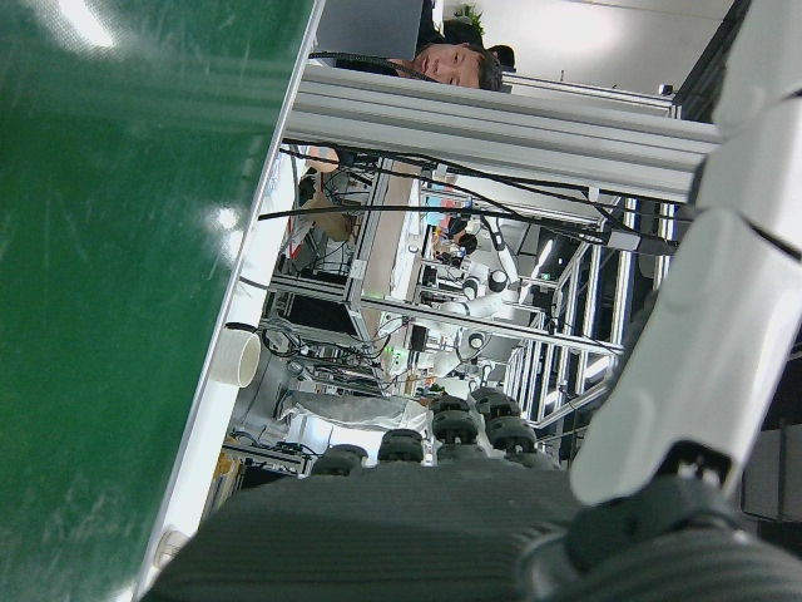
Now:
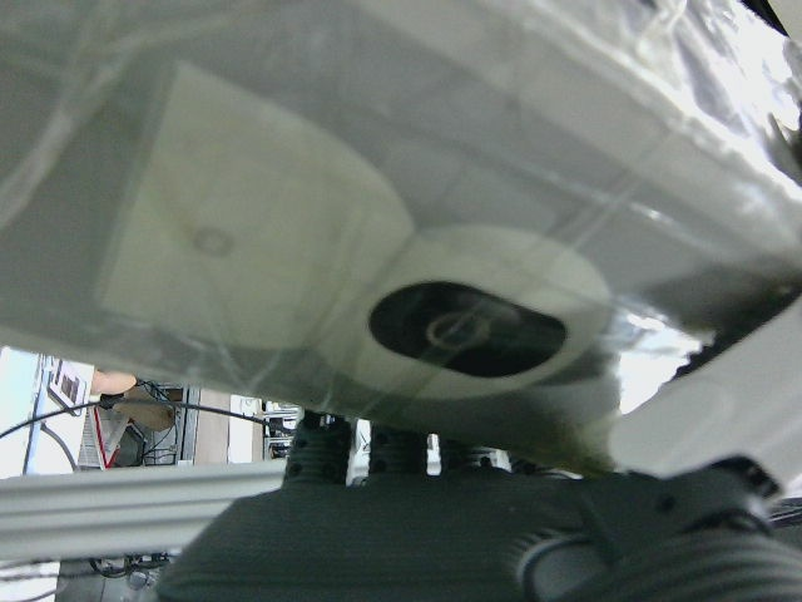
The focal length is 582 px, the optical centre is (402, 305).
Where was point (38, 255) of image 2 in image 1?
out of view
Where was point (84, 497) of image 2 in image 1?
[377, 97]
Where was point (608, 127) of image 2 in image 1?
out of view
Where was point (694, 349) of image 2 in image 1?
out of view
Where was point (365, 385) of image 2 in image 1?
out of view
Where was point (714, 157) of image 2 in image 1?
out of view
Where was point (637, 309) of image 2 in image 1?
out of view
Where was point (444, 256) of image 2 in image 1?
out of view
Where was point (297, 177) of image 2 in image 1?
out of view
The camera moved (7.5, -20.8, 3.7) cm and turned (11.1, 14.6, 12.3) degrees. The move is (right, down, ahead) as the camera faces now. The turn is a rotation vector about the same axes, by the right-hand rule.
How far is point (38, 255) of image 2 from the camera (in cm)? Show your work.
Match in image 1: out of view, so can't triangulate
Depth ≈ 10.0 cm
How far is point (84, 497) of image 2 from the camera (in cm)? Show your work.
Match in image 1: (377, 97)
Lens distortion: small
With the camera's turn undone = (377, 97) rotated by (-11.1, -14.6, -12.3) degrees = (196, 236)
Shift in y = 236 - 497 = -261 px
Pixels from centre = 236 - 305 = -69 px
Depth = (focal length × move down - pixels from centre × move ahead) / shift = (582 × (-20.8) - (-69) × 3.7) / (-261) = (-12105.6 - (-255.3)) / (-261) = -11850.3 / (-261) = 45.4 cm
